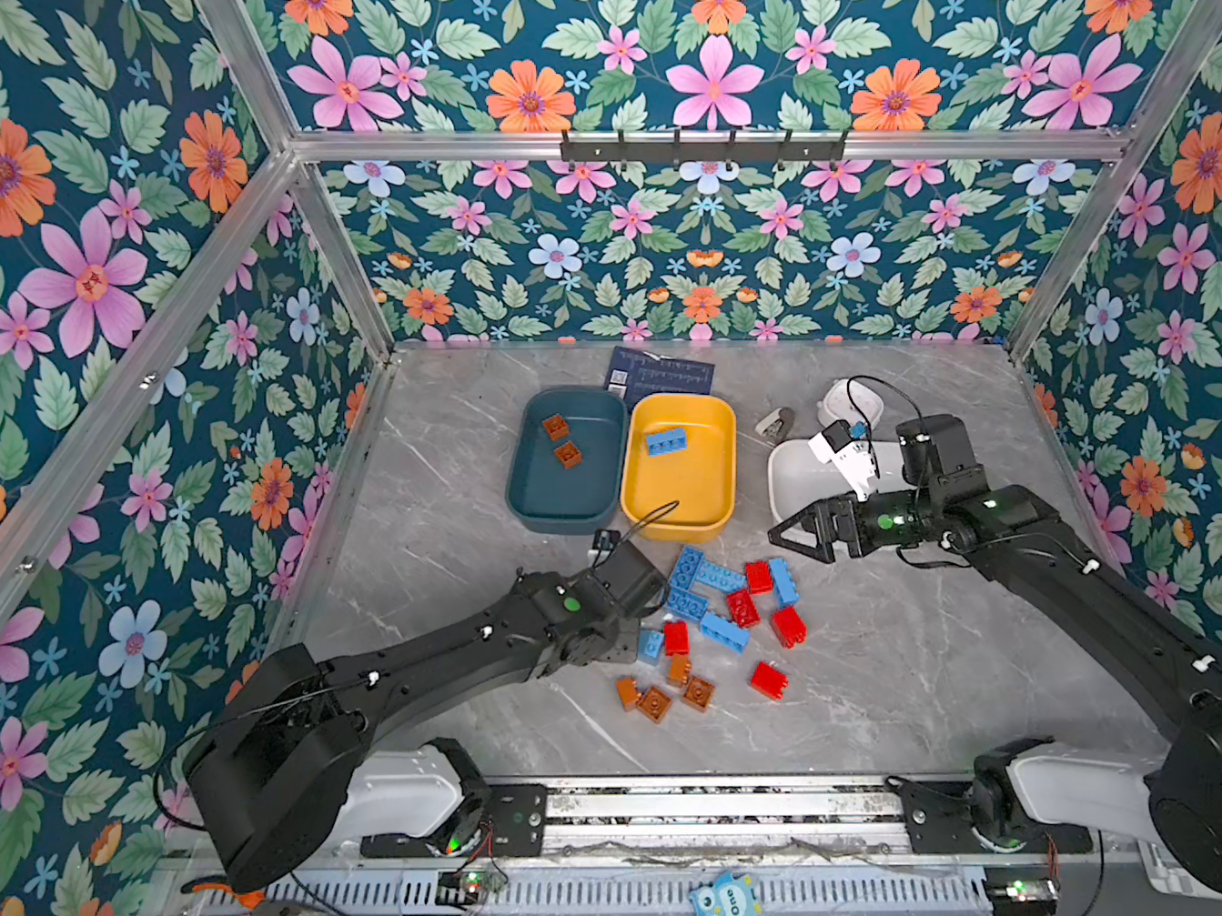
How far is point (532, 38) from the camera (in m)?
0.842
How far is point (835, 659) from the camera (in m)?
0.874
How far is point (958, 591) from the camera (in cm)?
92.7
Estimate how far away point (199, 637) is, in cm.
80.8
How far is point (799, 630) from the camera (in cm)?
87.6
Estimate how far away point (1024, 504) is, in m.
0.597
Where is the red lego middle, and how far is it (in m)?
(744, 611), 0.899 m
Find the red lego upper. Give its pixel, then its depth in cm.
(759, 578), 92.7 cm
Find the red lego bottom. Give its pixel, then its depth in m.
(766, 678), 0.847 m
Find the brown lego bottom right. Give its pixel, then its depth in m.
(697, 694), 0.838 m
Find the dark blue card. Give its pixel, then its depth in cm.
(634, 373), 116.6 cm
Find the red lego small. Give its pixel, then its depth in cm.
(677, 631), 86.9 cm
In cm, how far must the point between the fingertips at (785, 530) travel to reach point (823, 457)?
10.5
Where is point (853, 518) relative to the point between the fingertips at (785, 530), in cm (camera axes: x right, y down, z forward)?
5.4, -3.0, -9.3
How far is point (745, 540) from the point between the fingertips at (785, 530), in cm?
20.2
